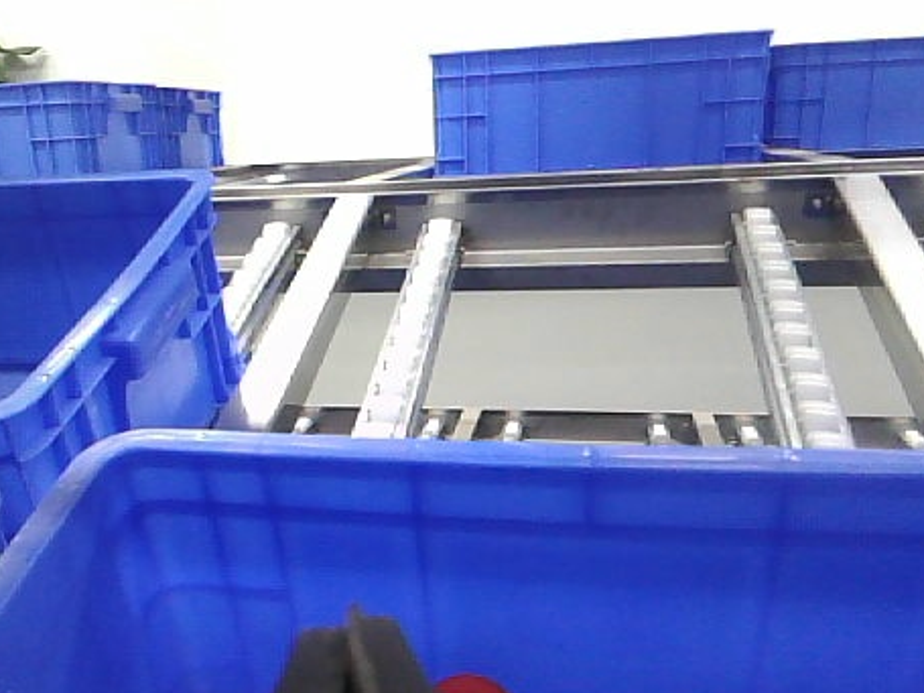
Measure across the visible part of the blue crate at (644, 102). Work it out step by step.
Actual size: about 42.7 cm
Edges: (434, 112), (765, 96)
Size in pixels = sqrt((765 - 434)^2 + (112 - 96)^2) = 331 px
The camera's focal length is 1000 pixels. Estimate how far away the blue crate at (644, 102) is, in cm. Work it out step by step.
Depth = focal length * actual size / size in pixels = 1000 * 42.7 / 331 = 129.0 cm
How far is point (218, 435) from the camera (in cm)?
43.2
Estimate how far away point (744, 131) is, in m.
1.32
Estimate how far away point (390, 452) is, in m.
0.41
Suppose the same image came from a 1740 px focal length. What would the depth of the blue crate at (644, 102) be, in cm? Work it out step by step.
Depth = focal length * actual size / size in pixels = 1740 * 42.7 / 331 = 224.5 cm
